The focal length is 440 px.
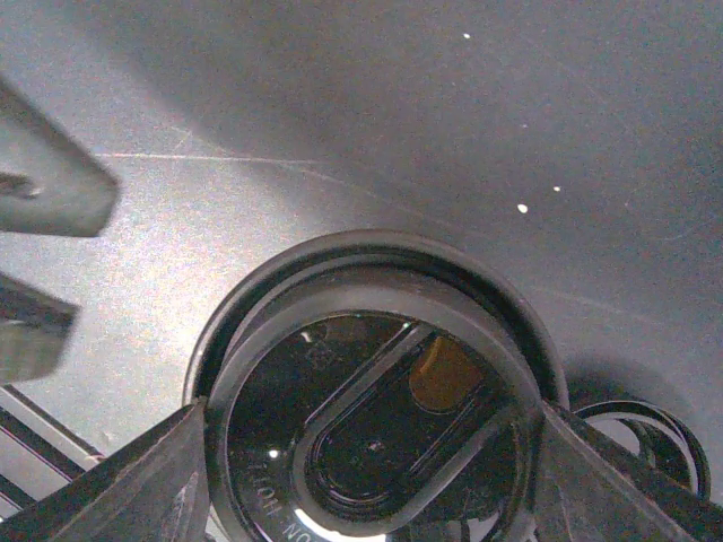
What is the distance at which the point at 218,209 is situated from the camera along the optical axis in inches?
7.99

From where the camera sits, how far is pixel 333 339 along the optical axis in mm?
88

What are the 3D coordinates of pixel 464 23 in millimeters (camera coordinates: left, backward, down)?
(-47, -191, -108)

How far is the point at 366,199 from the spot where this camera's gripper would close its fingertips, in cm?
12.4

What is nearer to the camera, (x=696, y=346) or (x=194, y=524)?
(x=194, y=524)

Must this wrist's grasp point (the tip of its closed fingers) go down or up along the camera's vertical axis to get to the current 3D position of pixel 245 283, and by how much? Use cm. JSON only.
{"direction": "up", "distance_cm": 3.1}

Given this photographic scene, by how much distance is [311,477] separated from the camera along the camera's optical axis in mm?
92

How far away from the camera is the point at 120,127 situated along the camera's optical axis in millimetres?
200

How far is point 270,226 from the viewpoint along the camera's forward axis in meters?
0.20

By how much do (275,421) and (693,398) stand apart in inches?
8.42

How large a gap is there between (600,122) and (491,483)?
0.17m

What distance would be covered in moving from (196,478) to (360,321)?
39 mm

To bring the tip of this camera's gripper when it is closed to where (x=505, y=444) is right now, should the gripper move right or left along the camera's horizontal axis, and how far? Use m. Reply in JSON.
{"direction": "right", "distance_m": 0.027}

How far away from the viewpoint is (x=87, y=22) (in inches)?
7.67

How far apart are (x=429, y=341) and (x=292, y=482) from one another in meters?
0.04

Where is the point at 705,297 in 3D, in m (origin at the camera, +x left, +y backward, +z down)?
(-0.161, -0.202, 0.012)

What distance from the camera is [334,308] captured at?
0.272 feet

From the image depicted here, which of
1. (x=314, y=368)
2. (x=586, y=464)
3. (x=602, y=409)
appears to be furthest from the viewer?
(x=602, y=409)

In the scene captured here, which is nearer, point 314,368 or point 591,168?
point 314,368

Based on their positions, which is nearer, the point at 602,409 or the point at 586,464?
the point at 586,464

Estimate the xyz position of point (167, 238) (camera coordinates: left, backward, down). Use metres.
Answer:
(0.088, -0.205, -0.016)

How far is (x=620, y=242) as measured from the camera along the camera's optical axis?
7.87 inches

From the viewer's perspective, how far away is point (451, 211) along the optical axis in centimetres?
20.0

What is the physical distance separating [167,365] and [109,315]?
1.44 inches

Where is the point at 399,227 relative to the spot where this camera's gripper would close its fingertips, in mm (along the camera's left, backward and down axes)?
(-17, -106, -54)

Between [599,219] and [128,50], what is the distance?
22.5 centimetres

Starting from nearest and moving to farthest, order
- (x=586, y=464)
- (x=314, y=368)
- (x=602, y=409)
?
(x=586, y=464) → (x=314, y=368) → (x=602, y=409)
